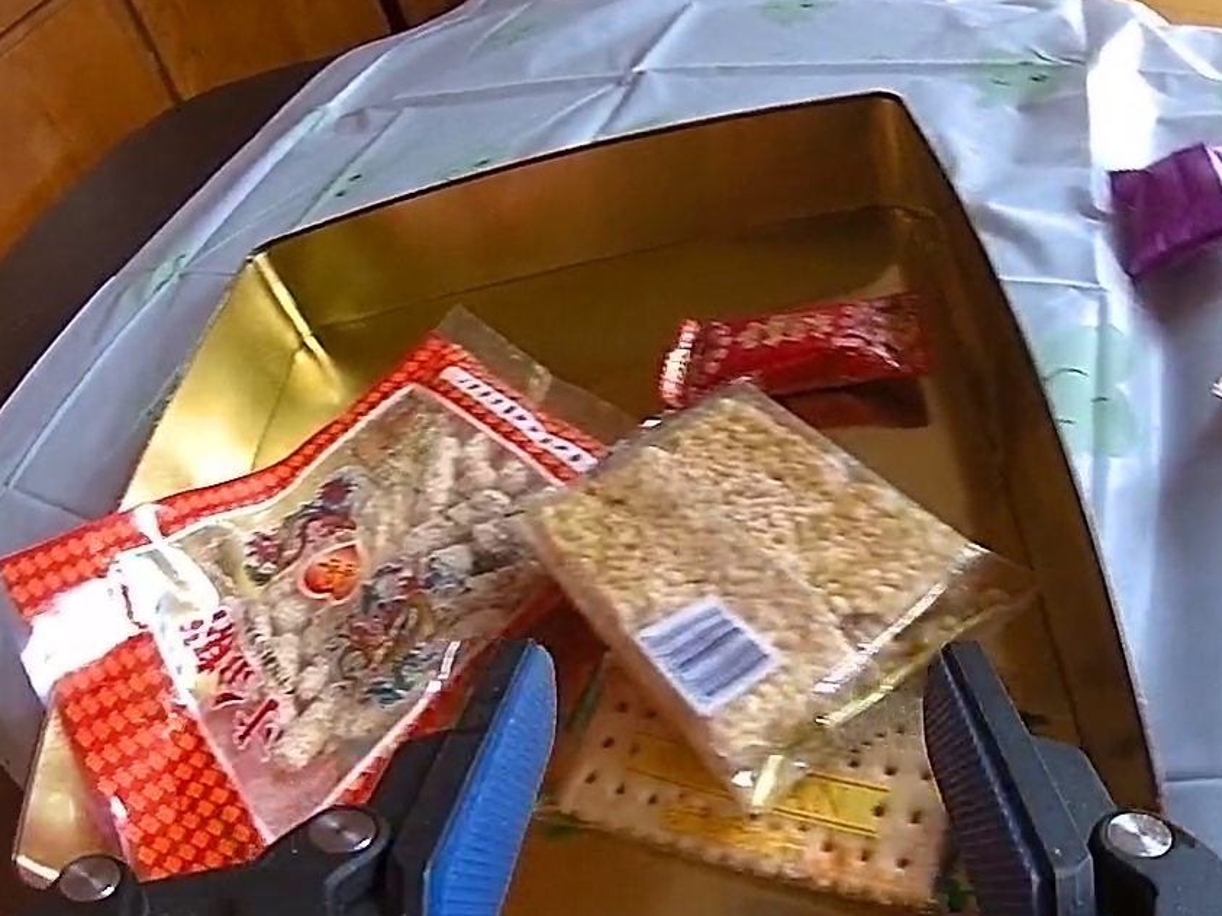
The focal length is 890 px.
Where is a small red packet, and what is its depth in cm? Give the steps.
Position in the image: (842, 344)
Opposite edges: (663, 367), (923, 334)
Size in the image = sqrt((923 - 663)**2 + (367 - 334)**2) = 262 px
True size ~ 8.2 cm
Distance from the camera = focal length * true size / size in the image = 890 * 8.2 / 262 = 27.9 cm
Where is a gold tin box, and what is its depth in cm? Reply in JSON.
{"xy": [584, 252], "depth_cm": 35.6}
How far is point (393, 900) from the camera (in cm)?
6.8
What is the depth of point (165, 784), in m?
0.21
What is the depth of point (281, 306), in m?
0.35
